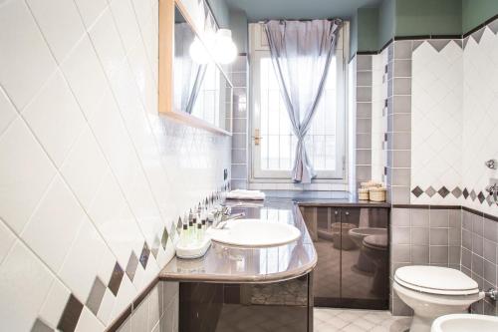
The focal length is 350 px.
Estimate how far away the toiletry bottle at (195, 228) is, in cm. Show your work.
Opposite edges: (195, 214), (195, 238)
Physical span ≈ 10.5 cm
Apparent span = 238 - 214 = 24 px
Distance from the camera = focal length × physical span / apparent span = 350 × 10.5 / 24 = 153.1 cm
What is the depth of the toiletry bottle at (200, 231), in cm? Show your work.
Opposite edges: (199, 222), (201, 239)
Physical span ≈ 7.7 cm
Apparent span = √((201 - 199)² + (239 - 222)²) = 17 px
Distance from the camera = focal length × physical span / apparent span = 350 × 7.7 / 17 = 158.5 cm
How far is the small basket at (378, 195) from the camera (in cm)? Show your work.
Opposite edges: (368, 194), (386, 194)
Physical span ≈ 14.7 cm
Apparent span = 386 - 368 = 18 px
Distance from the camera = focal length × physical span / apparent span = 350 × 14.7 / 18 = 285.8 cm
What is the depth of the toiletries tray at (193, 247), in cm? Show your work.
Opposite edges: (175, 250), (210, 245)
Physical span ≈ 14.7 cm
Apparent span = √((210 - 175)² + (250 - 245)²) = 35 px
Distance from the camera = focal length × physical span / apparent span = 350 × 14.7 / 35 = 147.0 cm
